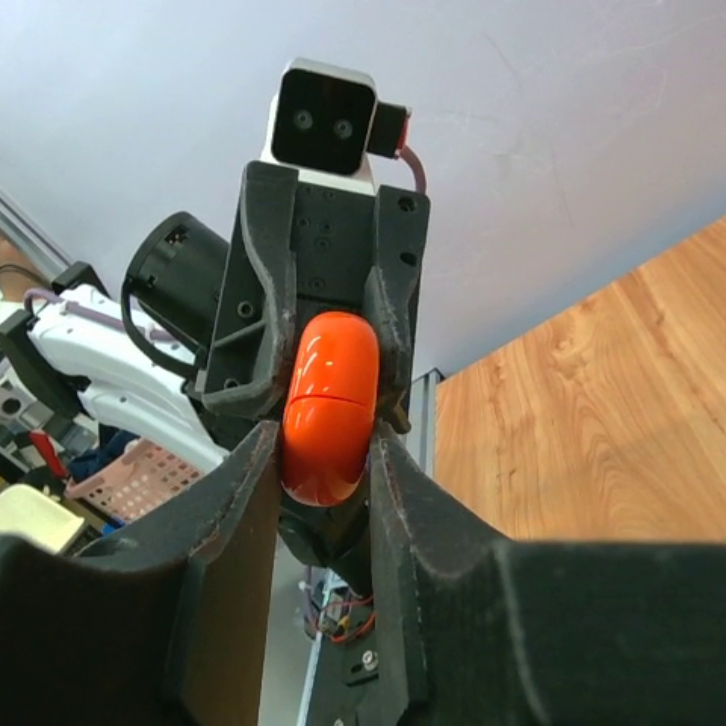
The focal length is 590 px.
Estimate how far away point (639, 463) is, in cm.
43.9
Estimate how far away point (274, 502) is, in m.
0.121
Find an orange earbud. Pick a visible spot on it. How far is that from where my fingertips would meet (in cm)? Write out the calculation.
Where the fingertips would meet: pixel (325, 436), depth ≈ 14.9 cm
Orange earbud: pixel (330, 409), depth ≈ 12.9 cm
Forward = object depth − fingertip depth = 12.9 − 14.9 = -2.0 cm
Right of the fingertips ≈ 0.2 cm
Down from the fingertips ≈ -0.9 cm
Distance = √(forward² + right² + down²) = √((-2.0)² + 0.2² + (-0.9)²) = 2.2 cm
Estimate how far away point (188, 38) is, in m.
0.596
